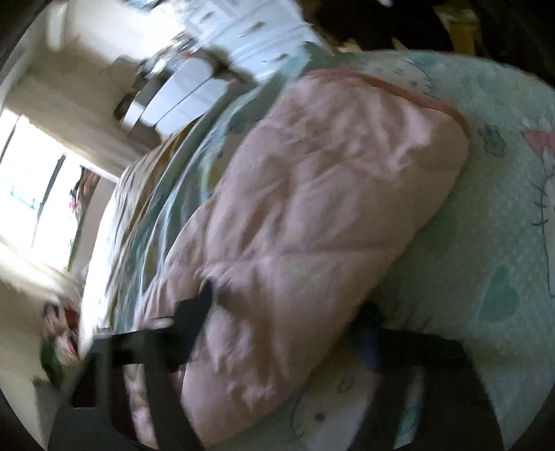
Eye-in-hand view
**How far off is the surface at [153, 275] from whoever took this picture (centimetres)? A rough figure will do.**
Roughly 22 centimetres.

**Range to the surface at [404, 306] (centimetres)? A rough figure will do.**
About 7 centimetres.

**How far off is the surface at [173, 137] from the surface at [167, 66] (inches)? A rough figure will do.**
Close to 57 inches.

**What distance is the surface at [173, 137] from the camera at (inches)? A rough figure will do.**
It's 15 inches away.

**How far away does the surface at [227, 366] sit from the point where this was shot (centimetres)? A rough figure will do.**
I'd say 8 centimetres.

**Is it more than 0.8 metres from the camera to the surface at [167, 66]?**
yes

